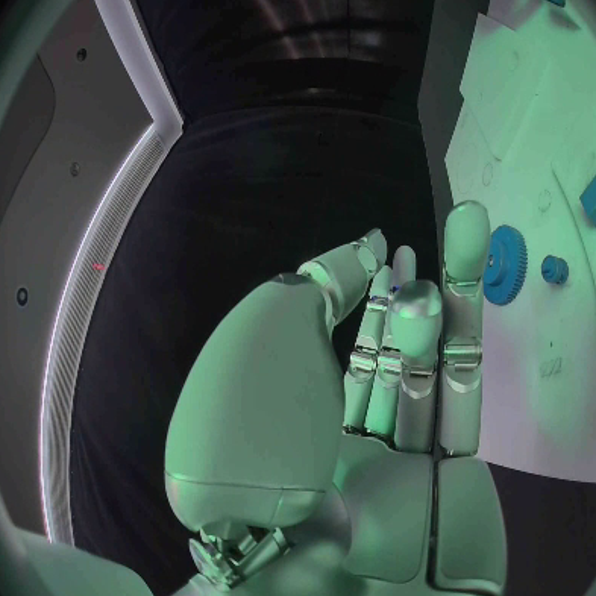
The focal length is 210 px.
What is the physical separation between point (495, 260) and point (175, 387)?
36.44 inches

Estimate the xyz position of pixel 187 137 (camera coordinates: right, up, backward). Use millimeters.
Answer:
(-824, 935, -1248)

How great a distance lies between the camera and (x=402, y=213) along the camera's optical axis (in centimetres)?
70.6

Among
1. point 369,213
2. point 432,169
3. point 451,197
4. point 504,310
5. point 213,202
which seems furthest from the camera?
point 213,202

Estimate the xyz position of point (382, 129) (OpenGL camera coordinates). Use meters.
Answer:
(0.396, 0.675, -0.847)

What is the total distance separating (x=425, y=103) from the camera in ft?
1.163

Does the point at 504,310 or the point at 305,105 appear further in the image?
the point at 305,105

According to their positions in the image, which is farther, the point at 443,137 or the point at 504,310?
the point at 443,137

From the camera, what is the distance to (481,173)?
0.553 feet

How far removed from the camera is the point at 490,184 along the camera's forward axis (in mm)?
152

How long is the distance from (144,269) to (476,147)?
1.271 meters

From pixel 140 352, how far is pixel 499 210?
116.5 centimetres

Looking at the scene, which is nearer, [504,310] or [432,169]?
[504,310]

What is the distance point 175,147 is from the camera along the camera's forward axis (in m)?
1.250

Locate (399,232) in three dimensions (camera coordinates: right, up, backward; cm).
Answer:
(36.5, 19.6, -68.5)

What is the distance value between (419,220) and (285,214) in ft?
1.706

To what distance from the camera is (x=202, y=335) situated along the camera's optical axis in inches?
28.99

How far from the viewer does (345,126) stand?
2.944 ft

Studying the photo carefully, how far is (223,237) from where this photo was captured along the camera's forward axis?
84.9 cm

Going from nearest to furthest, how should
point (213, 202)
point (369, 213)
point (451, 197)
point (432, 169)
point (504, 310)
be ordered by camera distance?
1. point (504, 310)
2. point (451, 197)
3. point (432, 169)
4. point (369, 213)
5. point (213, 202)

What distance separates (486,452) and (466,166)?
28.8 cm

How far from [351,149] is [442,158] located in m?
0.658

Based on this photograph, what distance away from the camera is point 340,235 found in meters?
0.729
